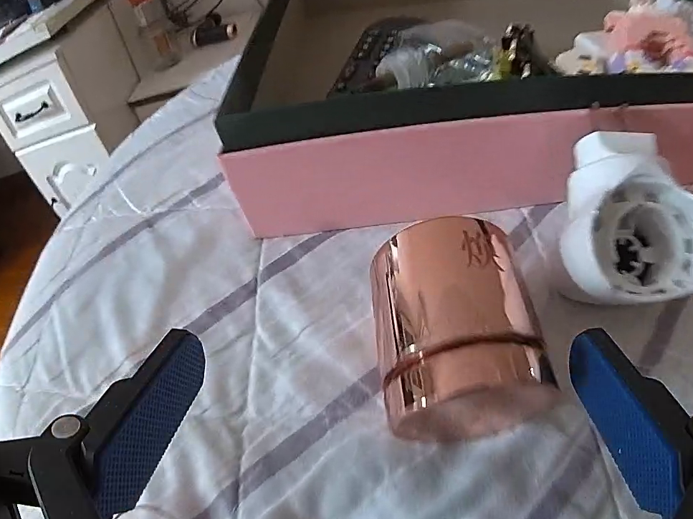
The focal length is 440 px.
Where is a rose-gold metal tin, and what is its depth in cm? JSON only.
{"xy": [463, 365], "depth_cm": 9.3}
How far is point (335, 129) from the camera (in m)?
0.147
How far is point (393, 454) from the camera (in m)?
0.112
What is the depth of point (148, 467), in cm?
7.2
